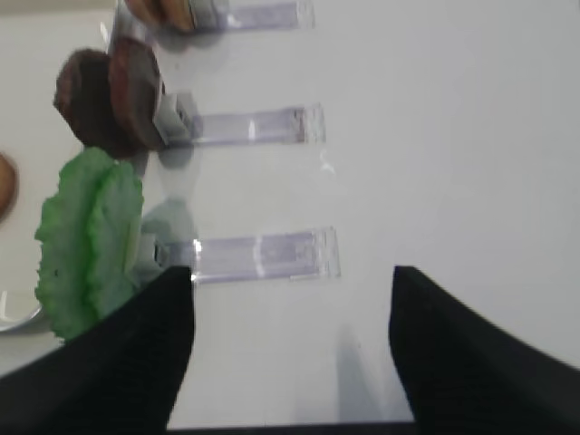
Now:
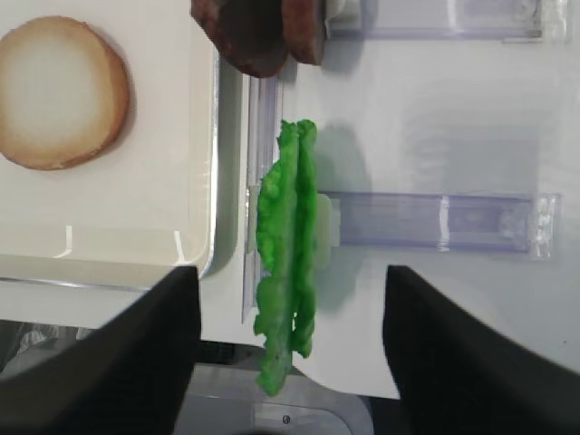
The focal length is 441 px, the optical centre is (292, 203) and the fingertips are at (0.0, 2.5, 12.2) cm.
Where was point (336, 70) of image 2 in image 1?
[174, 166]
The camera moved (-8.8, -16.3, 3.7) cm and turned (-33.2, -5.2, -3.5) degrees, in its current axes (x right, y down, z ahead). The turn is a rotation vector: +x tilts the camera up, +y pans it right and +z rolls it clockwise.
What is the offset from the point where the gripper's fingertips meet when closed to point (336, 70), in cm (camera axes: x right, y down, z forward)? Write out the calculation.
Match in image 1: (174, 166)
Lens distortion: small
With the camera's turn undone = (174, 166) rotated by (33.2, 5.2, 3.5) degrees = (204, -145)
Disparity in y = -145 - 70 = -215 px
Pixels from centre = -145 - 203 = -348 px
Depth = (focal length · move down - pixels from centre · move ahead) / disparity = (441 · (-16.3) - (-348) · 3.7) / (-215) = (-7188.3 - (-1287.6)) / (-215) = -5900.7 / (-215) = 27.4 cm
Right of the camera = (x - centre x) · depth / focal length = (336 - 292) · 27.4 / 441 = 2.7 cm
Down from the camera = (y - centre y) · depth / focal length = (70 - 203) · 27.4 / 441 = -8.3 cm
From the fingertips = (right, down, depth) - fingertips = (2.7, -8.3, 27.4) - (0.0, 2.5, 12.2) = (2.7, -10.8, 15.2) cm
Is that point where the fingertips would close? no
